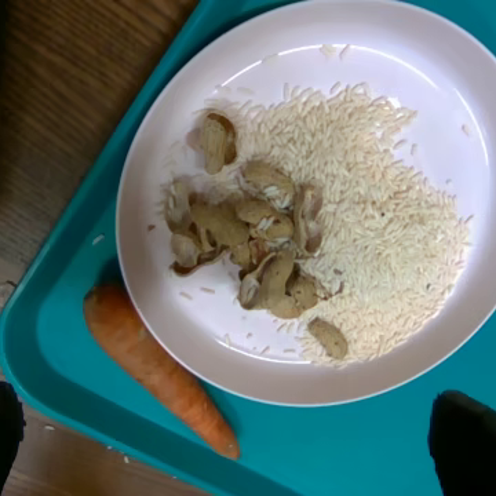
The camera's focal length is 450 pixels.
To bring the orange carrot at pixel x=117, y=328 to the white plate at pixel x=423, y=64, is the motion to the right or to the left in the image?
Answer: right
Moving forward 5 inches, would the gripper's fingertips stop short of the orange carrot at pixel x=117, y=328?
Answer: no
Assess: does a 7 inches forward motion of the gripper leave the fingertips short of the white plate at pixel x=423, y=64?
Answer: no
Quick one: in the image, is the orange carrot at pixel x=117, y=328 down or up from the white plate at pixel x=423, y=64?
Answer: down
